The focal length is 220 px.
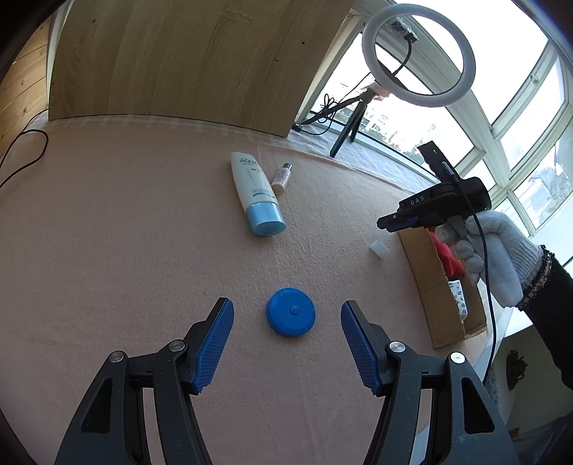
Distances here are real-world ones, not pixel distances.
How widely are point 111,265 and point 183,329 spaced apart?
95 mm

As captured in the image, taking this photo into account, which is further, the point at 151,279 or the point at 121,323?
the point at 151,279

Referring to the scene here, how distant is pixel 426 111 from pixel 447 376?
881mm

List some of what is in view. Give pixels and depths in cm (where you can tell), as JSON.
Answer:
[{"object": "wooden panel", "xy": [186, 53]}, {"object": "round blue lid", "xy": [290, 316], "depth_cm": 20.4}, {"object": "white cap", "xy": [379, 247], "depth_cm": 34.9}, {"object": "tripod", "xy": [359, 114], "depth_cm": 43.6}, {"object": "box", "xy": [426, 274], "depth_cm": 32.8}, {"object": "small pink bottle", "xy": [280, 178], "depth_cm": 30.8}]

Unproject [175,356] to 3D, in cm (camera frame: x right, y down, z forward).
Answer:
(-4.2, 4.2, 6.7)

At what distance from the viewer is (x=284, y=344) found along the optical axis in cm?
19.9

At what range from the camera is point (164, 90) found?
0.279 m

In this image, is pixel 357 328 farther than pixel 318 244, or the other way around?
pixel 318 244

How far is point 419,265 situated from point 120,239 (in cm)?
44.5

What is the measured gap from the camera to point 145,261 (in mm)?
182

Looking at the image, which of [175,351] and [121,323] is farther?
[121,323]

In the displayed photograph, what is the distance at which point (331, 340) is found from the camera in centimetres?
22.1

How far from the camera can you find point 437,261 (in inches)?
12.17

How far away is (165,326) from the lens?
16.0cm

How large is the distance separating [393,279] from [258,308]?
0.752 ft

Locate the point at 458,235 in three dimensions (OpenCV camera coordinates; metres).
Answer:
(0.230, -0.011, 0.231)

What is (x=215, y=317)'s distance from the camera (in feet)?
0.322

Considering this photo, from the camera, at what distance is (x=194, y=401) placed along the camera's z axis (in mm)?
134
